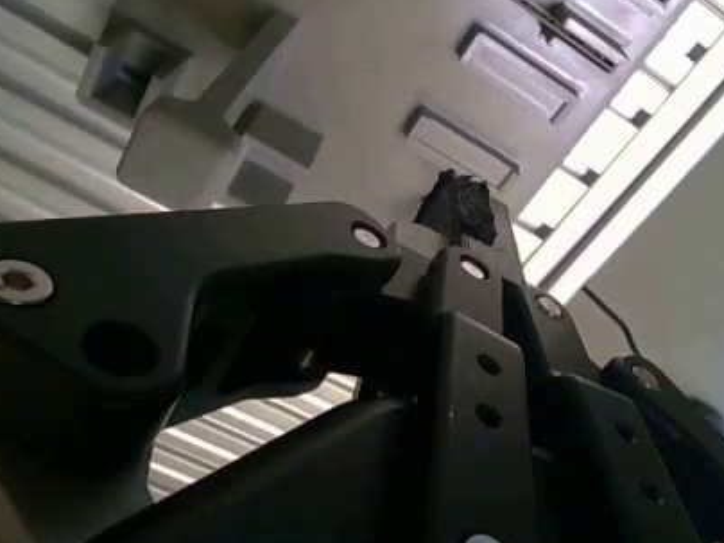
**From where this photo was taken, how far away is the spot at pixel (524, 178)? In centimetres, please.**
About 35 centimetres.

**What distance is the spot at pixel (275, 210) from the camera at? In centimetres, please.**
I'd say 11 centimetres.

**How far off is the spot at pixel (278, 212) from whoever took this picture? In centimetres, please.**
The depth is 11 centimetres.

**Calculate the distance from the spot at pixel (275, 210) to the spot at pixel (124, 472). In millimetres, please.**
It's about 44 millimetres.

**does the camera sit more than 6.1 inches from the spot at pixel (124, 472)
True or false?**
False

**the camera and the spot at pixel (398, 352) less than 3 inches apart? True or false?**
False

